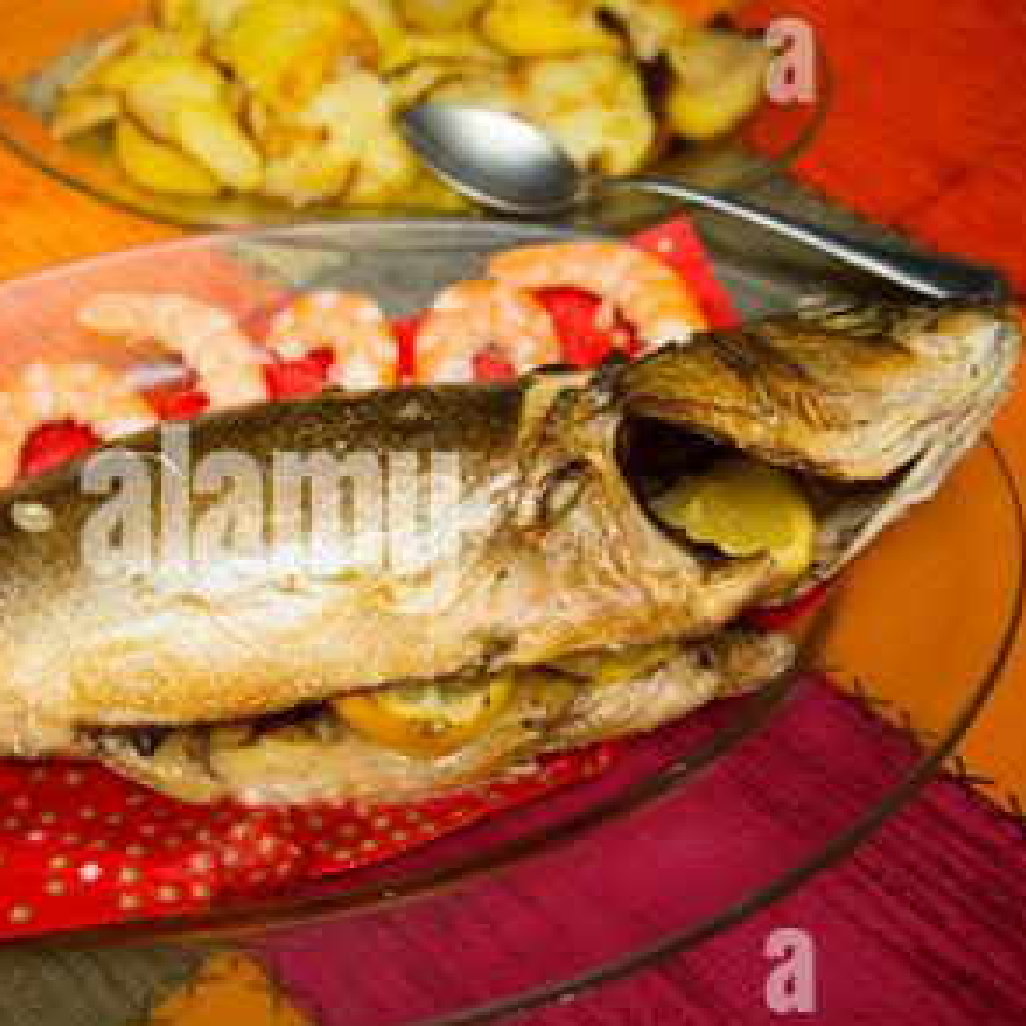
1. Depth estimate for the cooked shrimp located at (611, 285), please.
70.8 cm.
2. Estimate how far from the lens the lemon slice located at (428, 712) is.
59.7 cm.
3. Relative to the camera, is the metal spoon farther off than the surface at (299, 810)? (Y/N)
Y.
